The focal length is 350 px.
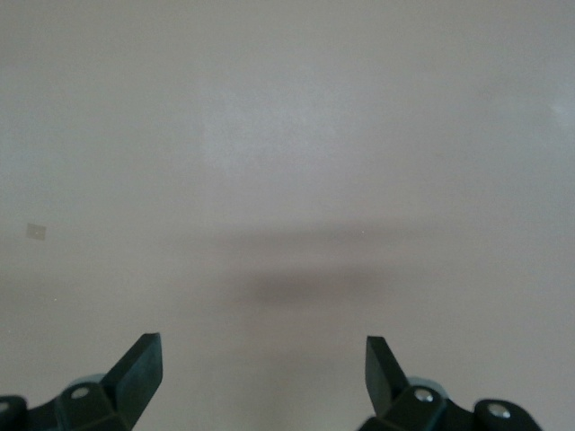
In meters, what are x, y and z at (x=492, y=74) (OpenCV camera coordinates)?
(0.312, -0.218, 0.529)

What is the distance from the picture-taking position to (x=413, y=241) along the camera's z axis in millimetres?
562

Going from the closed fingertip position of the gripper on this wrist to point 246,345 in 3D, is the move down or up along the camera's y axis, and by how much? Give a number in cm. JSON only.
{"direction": "down", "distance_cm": 15.6}

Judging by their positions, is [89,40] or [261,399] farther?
[261,399]

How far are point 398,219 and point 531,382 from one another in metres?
0.373

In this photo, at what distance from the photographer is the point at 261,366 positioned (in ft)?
1.933

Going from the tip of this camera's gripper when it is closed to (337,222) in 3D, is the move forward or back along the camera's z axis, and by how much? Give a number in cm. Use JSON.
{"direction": "forward", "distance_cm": 39.3}

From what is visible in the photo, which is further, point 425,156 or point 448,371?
point 448,371

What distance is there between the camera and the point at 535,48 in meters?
0.524

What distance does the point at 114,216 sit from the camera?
1.818 ft

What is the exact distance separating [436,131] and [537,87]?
0.168 meters

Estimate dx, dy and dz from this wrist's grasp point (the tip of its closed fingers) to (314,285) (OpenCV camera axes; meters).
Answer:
(0.051, 0.054, 0.407)

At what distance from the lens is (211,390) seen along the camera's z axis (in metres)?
0.595

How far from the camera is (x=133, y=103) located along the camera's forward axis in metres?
0.532

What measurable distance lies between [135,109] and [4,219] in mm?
280

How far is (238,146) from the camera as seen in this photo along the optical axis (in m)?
0.541

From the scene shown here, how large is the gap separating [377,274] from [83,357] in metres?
0.517

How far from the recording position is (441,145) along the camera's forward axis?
21.35 inches

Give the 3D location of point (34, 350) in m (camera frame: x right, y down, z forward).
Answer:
(-0.433, 0.227, 0.584)

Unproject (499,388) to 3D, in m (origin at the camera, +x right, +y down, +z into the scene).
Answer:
(0.362, 0.297, 0.595)

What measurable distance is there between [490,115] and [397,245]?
24.9 cm

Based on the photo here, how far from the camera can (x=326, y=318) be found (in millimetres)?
578

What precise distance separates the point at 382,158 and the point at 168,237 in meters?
0.362

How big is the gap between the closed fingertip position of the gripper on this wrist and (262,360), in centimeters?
46.3
